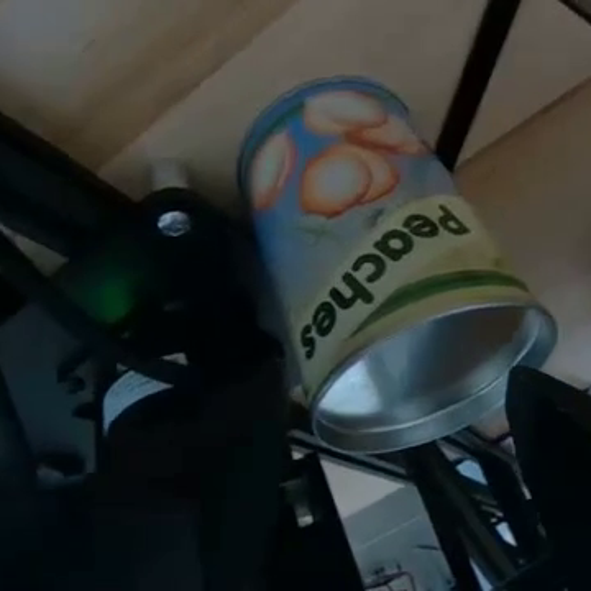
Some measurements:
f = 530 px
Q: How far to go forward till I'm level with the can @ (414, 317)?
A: 1 centimetre
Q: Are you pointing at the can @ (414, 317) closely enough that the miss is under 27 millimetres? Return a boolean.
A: true
